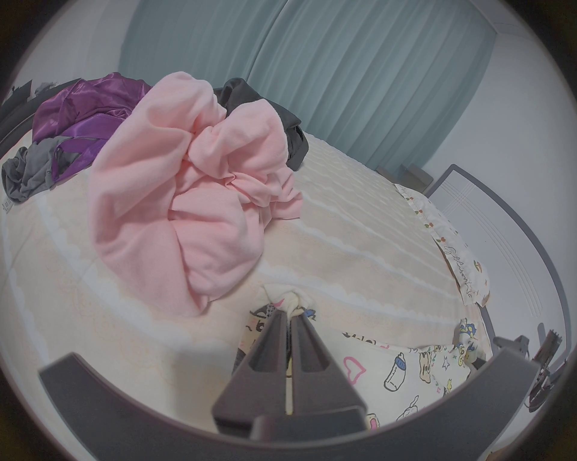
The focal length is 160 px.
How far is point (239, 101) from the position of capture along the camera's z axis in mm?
154

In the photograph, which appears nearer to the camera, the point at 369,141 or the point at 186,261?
the point at 186,261

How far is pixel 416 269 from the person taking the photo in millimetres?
262

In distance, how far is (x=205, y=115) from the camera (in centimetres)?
7.8

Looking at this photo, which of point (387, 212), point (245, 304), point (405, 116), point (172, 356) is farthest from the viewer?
point (405, 116)

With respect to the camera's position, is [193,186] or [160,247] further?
[193,186]

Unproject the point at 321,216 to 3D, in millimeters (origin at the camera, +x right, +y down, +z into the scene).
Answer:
(50, -21, 231)

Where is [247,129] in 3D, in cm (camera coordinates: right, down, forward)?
(-2.5, -6.3, 8.5)

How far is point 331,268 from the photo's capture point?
16.6cm

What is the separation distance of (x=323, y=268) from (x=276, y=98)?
1272 millimetres

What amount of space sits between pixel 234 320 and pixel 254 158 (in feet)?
0.364

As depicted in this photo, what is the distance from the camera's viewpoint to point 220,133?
7.9 centimetres

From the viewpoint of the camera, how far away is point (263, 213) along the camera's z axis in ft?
0.452

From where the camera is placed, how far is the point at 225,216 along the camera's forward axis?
8.3 centimetres

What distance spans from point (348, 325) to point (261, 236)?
4.44 inches

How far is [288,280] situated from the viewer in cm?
13.4

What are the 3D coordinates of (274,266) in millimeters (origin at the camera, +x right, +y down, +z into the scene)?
(-12, 33, 137)

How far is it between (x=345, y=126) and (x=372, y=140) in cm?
25.3

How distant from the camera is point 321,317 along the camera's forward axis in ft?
0.395

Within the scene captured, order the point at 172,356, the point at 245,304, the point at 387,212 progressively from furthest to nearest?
the point at 387,212
the point at 245,304
the point at 172,356

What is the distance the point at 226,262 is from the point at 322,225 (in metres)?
0.160

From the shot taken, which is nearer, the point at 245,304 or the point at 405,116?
the point at 245,304

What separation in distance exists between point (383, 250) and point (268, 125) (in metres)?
0.259
